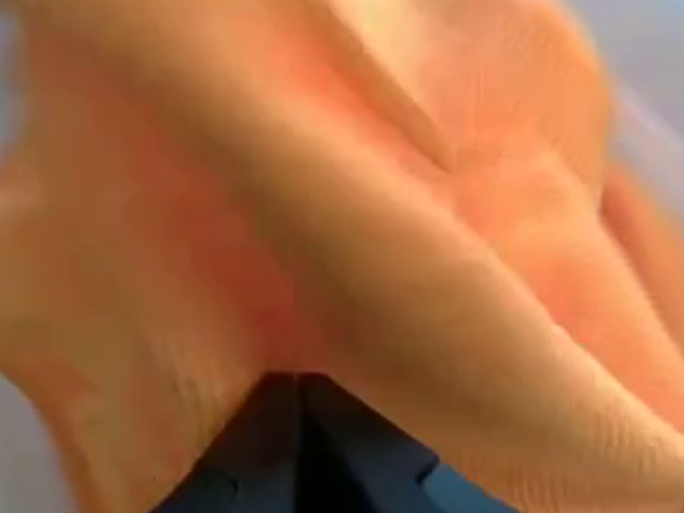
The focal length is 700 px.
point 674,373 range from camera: 14.4 centimeters
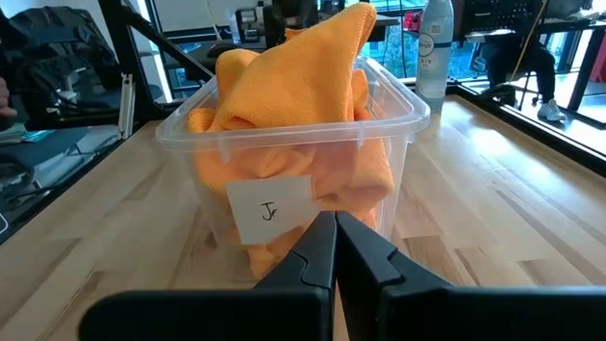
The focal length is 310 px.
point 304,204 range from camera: 22.9 centimeters
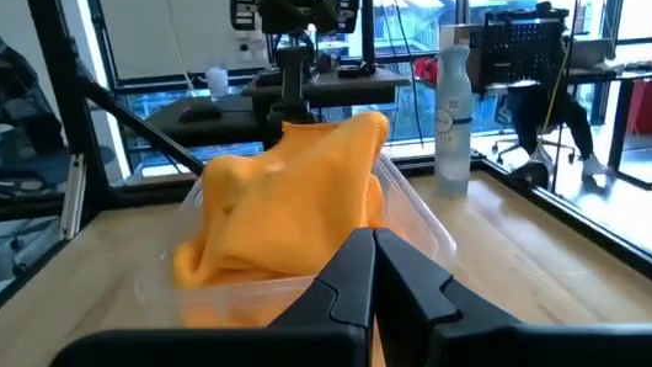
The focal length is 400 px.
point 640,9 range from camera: 357.3 centimeters
